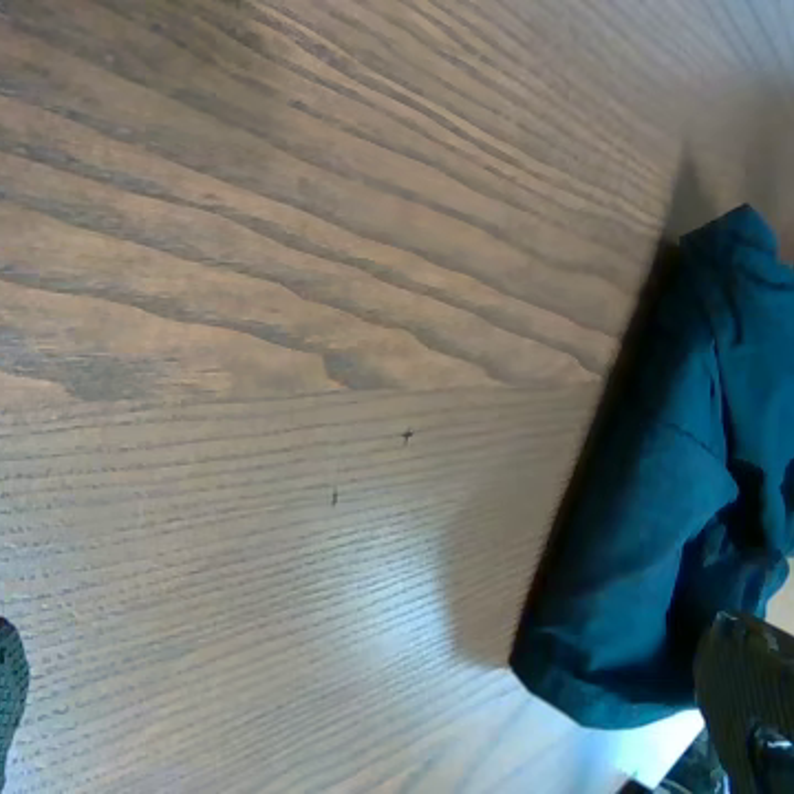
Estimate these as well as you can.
Measured only along the gripper's pointing direction, how far away from the fingertips is the navy cloth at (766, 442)? (Unit: millimetres) Answer in a sentence.
Moving straight along its axis, the tool tip reaches the level of the navy cloth after 263 millimetres.
Would the gripper have to move left or right to meet the navy cloth? Tell me briefly.
Measured against the claw, the navy cloth lies right.
